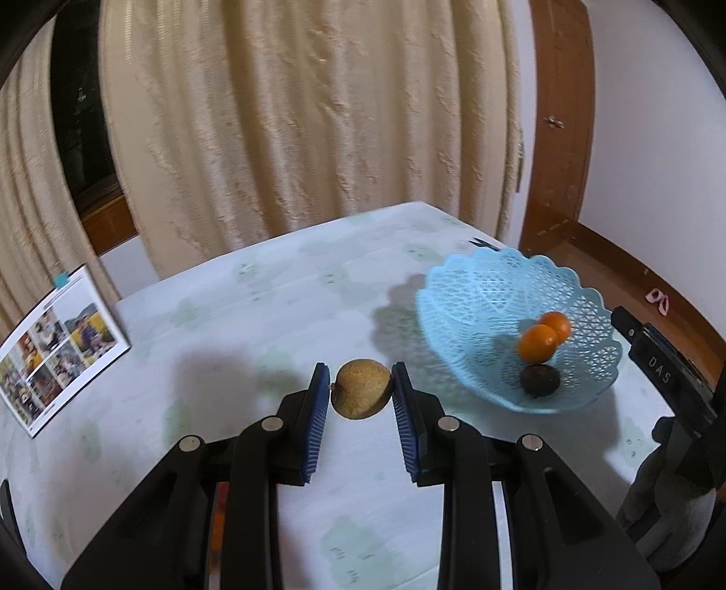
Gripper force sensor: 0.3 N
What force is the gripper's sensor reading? The gripper's force sensor reads 0.3 N.
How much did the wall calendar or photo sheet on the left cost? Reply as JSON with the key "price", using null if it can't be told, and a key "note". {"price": null, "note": "The price can't be told from the photo."}
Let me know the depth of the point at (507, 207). 890 mm
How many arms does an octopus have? Eight arms
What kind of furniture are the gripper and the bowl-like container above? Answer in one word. Table
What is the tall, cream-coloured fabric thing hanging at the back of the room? It is a curtain.
